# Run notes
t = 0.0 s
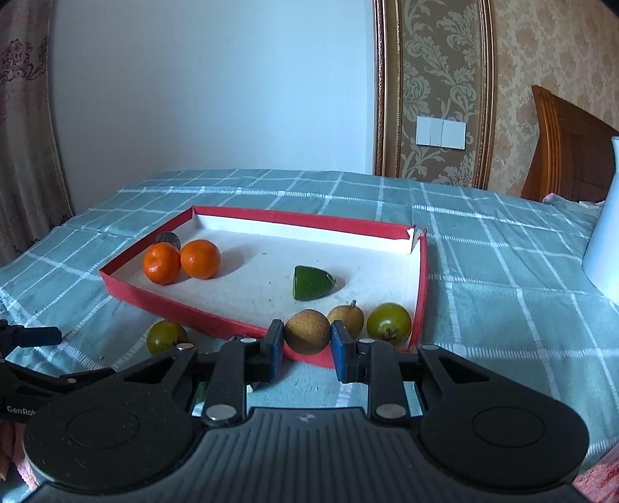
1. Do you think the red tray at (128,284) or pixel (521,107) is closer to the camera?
the red tray at (128,284)
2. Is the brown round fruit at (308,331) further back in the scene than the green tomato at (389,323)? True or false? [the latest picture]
false
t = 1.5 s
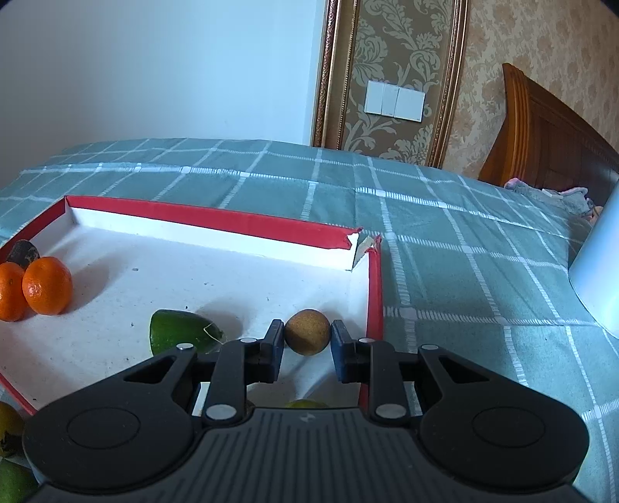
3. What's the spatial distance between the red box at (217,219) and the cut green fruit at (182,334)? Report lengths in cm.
about 10.7 cm
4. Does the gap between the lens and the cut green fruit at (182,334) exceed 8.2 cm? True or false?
true
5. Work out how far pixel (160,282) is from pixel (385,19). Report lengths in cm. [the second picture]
about 75.1 cm
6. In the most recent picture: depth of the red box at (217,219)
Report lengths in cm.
about 21.6 cm
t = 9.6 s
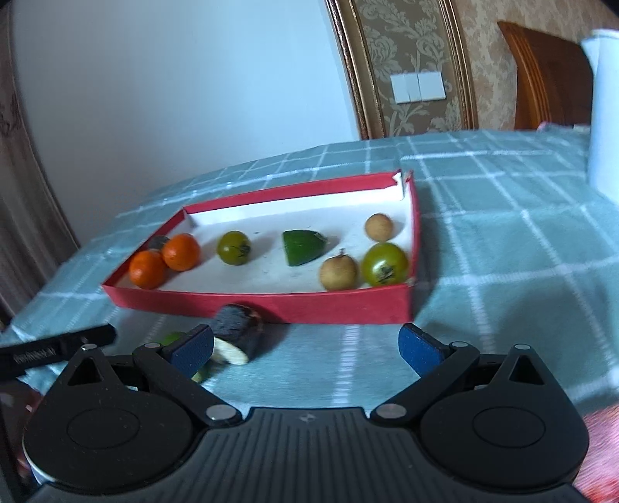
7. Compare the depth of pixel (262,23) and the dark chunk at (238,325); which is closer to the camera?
the dark chunk at (238,325)
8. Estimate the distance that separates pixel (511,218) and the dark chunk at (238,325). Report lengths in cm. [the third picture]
about 26.7 cm
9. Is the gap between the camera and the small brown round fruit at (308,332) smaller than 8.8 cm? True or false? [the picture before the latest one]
false
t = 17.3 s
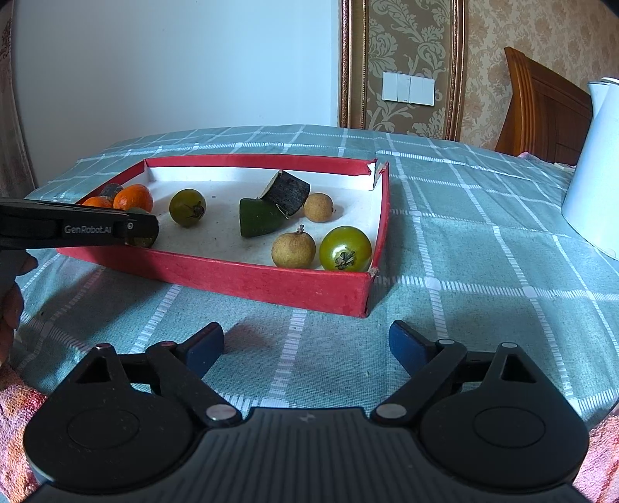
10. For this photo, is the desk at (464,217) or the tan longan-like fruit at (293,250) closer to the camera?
the tan longan-like fruit
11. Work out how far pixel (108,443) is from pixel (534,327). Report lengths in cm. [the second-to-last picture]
about 20.9 cm
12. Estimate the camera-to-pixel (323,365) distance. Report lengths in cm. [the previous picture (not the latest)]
about 16.6 cm
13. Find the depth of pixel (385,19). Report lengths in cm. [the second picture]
about 51.3 cm
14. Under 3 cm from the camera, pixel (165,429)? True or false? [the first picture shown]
false
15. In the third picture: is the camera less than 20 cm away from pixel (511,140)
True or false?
false
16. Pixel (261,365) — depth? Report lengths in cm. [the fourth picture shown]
about 14.2 cm
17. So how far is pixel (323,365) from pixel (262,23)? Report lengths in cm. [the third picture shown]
about 93.2 cm
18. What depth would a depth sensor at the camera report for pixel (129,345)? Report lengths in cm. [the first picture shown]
about 21.4 cm
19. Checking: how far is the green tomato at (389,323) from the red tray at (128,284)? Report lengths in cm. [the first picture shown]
about 23.0 cm
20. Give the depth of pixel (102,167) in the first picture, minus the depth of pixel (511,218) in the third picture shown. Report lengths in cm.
64.3 cm
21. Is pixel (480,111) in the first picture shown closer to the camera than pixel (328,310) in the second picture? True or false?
false
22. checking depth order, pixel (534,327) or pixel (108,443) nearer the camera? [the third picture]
pixel (108,443)
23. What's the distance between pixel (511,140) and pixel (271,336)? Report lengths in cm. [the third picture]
about 56.3 cm
